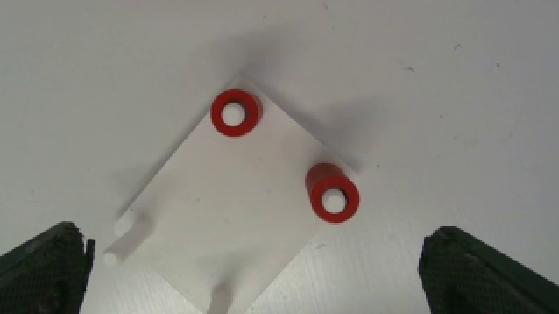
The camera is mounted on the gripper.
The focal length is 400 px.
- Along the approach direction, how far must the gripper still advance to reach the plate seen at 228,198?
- roughly 172 mm
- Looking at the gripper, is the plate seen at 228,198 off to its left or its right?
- left
